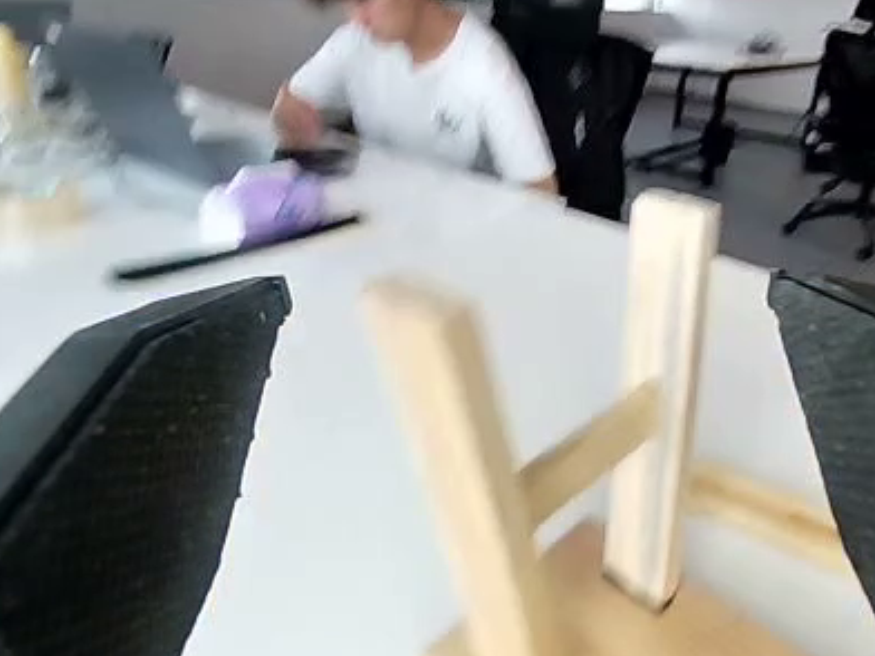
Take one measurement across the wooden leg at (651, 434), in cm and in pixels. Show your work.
Actual span ≈ 20.9 cm
Endpoints: (634, 594), (678, 195)
Span in the image = √((678 - 634)² + (594 - 195)²) = 401 px
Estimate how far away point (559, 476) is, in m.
0.276
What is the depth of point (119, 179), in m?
1.020
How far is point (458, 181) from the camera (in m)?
1.134
